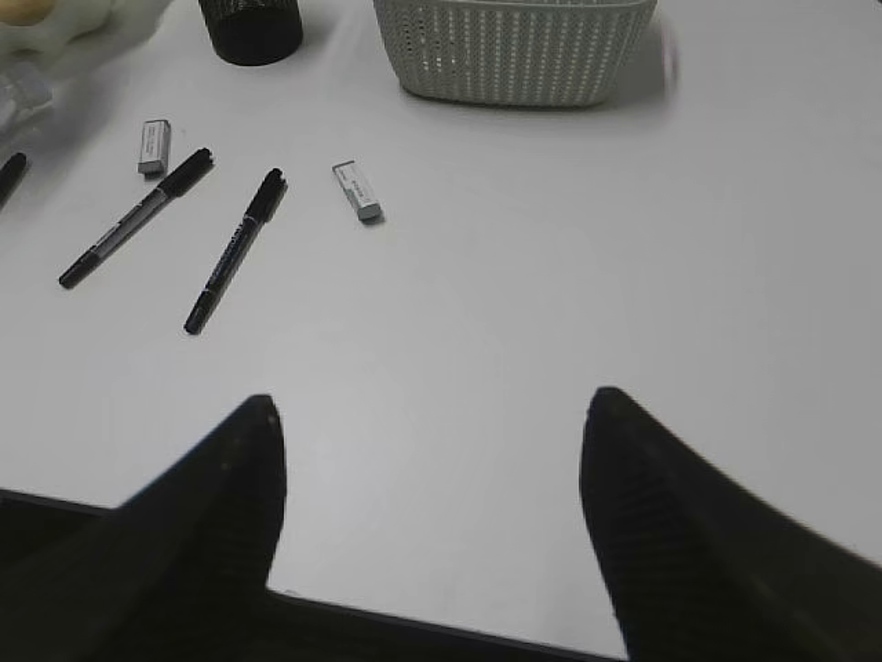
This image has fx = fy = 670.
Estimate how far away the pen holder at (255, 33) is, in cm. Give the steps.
Real size ≈ 7.4 cm
Opposite edges: (210, 33), (302, 33)
Apparent size = 302 - 210 = 92 px
Distance from the camera = focal length * real size / apparent size = 670 * 7.4 / 92 = 53.9 cm
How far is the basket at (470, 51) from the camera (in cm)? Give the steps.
Real size ≈ 17.7 cm
Opposite edges: (387, 53), (633, 53)
Apparent size = 633 - 387 = 246 px
Distance from the camera = focal length * real size / apparent size = 670 * 17.7 / 246 = 48.2 cm
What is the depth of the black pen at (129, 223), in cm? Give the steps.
Real size ≈ 13.3 cm
Opposite edges: (59, 283), (211, 154)
Apparent size = sqrt((211 - 59)^2 + (283 - 154)^2) = 199 px
Distance from the camera = focal length * real size / apparent size = 670 * 13.3 / 199 = 44.8 cm
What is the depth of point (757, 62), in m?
0.55
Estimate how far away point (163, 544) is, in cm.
7.4
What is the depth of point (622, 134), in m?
0.51
